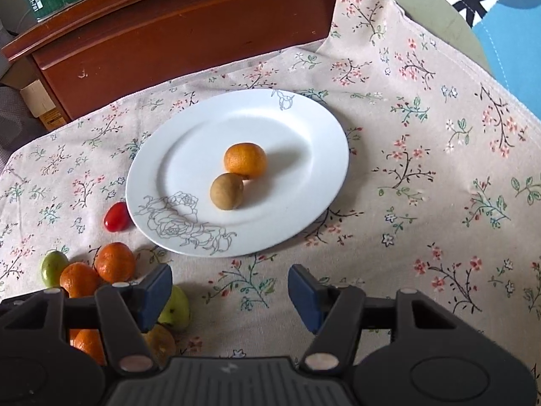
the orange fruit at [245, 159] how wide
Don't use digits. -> four centimetres
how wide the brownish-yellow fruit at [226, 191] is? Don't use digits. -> three centimetres
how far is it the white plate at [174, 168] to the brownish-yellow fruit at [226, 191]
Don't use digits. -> nine centimetres
